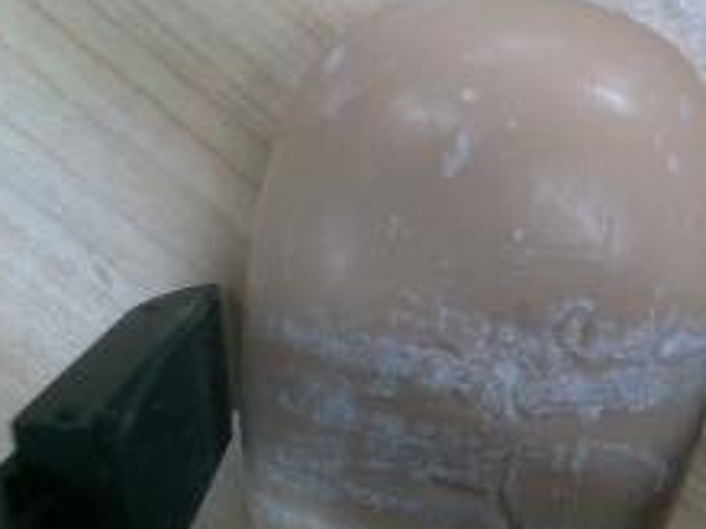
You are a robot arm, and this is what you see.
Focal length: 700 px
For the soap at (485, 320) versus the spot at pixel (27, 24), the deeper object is the spot at pixel (27, 24).
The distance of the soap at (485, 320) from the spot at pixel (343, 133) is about 0.9 in.
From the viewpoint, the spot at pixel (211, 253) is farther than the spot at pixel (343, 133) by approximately 1.2 in.
